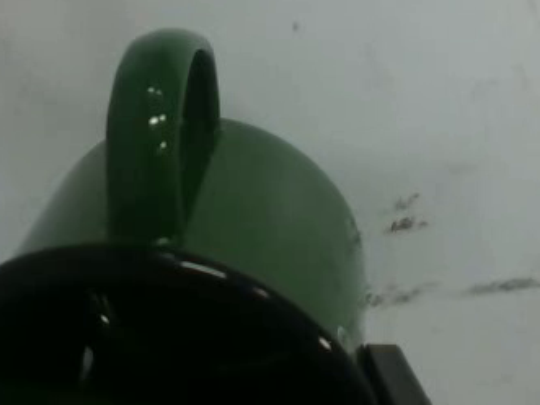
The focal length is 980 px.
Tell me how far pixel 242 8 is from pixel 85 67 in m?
0.044

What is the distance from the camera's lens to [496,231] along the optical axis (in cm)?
25.2

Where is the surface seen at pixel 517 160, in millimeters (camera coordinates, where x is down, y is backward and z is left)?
(-10, -249, -60)

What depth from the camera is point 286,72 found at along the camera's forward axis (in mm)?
253

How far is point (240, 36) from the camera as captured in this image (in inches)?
9.99

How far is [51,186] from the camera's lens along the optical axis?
0.869 ft

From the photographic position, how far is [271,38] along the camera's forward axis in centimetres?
25.3

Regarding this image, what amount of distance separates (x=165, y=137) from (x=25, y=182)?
12.8 centimetres

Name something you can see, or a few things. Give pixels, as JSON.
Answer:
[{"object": "green mug", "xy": [204, 221]}]

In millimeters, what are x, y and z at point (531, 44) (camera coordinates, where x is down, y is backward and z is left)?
(-38, -245, -62)

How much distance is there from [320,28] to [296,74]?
1.3 cm

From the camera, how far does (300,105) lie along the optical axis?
0.833 ft

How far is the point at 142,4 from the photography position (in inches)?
10.06

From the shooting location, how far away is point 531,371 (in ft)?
0.837

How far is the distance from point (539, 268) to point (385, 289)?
3.7cm
